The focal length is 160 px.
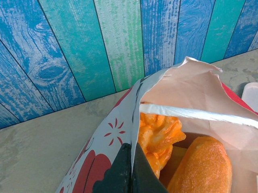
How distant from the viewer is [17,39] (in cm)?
30.3

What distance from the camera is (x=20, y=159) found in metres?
0.35

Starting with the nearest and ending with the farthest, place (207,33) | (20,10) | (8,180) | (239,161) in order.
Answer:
(239,161)
(20,10)
(8,180)
(207,33)

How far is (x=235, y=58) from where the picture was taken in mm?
501

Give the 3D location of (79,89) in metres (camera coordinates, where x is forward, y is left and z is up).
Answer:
(0.434, 0.139, 0.019)

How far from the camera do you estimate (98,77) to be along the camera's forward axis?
0.43 meters

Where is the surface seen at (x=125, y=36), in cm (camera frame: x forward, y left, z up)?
(37.1, 0.9, 14.2)

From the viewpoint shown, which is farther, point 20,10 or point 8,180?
point 8,180

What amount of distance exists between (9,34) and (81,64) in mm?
148

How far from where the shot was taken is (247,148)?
16.9 centimetres

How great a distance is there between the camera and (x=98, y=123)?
398mm

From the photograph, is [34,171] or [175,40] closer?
[34,171]

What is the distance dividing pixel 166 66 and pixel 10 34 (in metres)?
0.38

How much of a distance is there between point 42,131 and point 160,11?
1.345 feet

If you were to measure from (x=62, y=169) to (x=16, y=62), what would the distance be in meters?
0.25

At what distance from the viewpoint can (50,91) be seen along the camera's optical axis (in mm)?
407

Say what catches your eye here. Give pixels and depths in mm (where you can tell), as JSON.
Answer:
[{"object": "long orange bun", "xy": [201, 164], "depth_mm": 156}, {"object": "paper bag", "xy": [189, 86]}]

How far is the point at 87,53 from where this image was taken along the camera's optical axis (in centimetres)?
36.9
